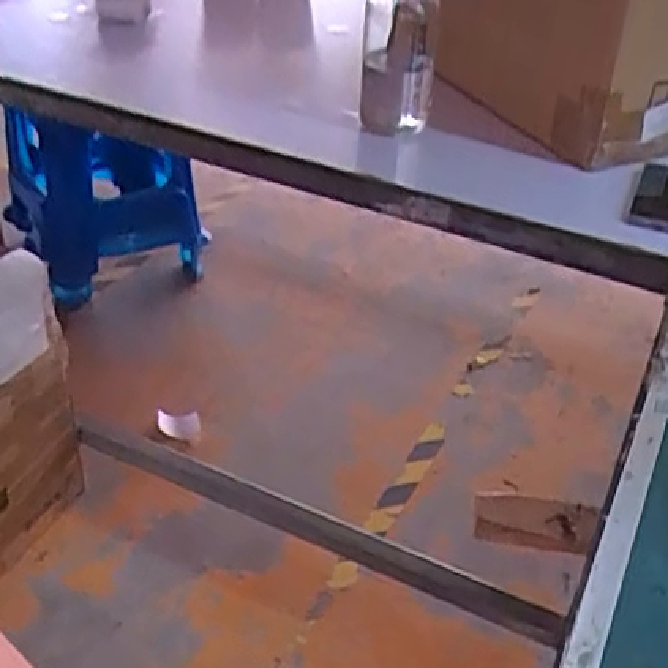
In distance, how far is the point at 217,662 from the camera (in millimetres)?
1347

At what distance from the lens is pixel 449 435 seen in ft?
5.936

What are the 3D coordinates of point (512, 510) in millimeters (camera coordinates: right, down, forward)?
(283, 281, 1386)

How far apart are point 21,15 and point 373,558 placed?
1106 millimetres

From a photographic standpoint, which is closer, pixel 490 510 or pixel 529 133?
pixel 529 133

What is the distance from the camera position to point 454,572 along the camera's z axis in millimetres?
1339

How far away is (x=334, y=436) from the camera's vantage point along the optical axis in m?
1.852

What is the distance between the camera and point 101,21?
1.446 meters

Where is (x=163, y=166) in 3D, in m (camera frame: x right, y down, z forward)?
(-0.403, -0.396, 2.152)

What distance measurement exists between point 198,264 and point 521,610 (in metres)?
1.276

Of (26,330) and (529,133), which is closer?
(529,133)

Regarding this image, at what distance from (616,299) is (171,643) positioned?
124.0 centimetres

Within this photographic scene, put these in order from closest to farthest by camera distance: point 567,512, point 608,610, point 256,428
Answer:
point 608,610, point 567,512, point 256,428

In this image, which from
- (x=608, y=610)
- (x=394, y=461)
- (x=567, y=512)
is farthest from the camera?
(x=394, y=461)

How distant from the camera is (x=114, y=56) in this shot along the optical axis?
143.7 cm

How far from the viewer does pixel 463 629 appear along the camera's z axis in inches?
52.06

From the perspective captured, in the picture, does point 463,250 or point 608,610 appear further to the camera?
point 463,250

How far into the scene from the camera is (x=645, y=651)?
51.3cm

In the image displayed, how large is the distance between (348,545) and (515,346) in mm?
816

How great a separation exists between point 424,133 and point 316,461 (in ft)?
2.861

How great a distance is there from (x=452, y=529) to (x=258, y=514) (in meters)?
0.365

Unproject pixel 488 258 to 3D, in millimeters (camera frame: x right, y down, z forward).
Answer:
(399, -195, 2277)

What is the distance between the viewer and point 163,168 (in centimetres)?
214.5
